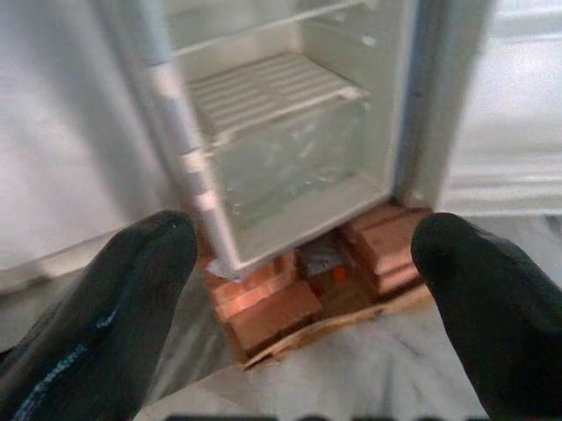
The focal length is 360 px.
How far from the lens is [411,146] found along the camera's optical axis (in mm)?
699

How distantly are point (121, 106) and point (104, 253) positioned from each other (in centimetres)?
87.8

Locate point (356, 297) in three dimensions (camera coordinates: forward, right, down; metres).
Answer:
(0.858, 0.182, 0.215)

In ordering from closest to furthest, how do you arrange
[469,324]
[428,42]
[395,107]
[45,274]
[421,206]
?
[469,324]
[428,42]
[395,107]
[421,206]
[45,274]

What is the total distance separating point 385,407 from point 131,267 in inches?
30.75

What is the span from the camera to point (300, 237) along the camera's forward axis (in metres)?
0.743

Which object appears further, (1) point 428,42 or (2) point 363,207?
(2) point 363,207

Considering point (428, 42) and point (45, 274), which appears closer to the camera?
point (428, 42)

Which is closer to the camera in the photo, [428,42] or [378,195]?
[428,42]

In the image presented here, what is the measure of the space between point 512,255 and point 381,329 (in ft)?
2.687

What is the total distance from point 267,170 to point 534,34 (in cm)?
47.0

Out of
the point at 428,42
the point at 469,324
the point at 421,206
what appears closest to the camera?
the point at 469,324

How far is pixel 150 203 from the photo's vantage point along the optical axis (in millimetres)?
1019

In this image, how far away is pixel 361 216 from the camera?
32.14 inches

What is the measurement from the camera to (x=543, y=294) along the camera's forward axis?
0.063 metres

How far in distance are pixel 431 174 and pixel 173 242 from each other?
0.676 metres

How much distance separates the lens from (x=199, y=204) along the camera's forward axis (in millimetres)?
548

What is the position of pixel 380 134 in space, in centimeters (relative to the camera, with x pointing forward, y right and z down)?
(73.7, 20.6, -15.4)

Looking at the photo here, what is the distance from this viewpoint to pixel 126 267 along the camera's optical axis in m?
0.065

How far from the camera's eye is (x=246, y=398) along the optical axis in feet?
2.458

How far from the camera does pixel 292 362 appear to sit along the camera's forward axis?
2.599 feet

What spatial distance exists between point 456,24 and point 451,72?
0.221ft

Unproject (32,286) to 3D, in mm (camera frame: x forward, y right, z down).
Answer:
(1018, -717, 223)
